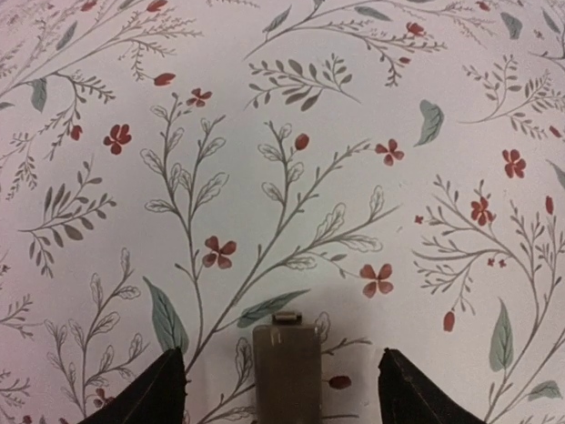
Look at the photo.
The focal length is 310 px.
camera to the spot at pixel (477,144) distance pls
[a] 28 centimeters [b] 19 centimeters [c] 13 centimeters
[c] 13 centimeters
Check if the spot at pixel (289,27) is closer to camera than the spot at pixel (267,256).
[a] No [b] Yes
[a] No
Say which is more distant from the camera: the spot at pixel (305,45) or the spot at pixel (230,239).
[a] the spot at pixel (230,239) [b] the spot at pixel (305,45)
[b] the spot at pixel (305,45)
What's the depth to the spot at pixel (69,80)?
[a] 31 centimeters [b] 15 centimeters
[b] 15 centimeters
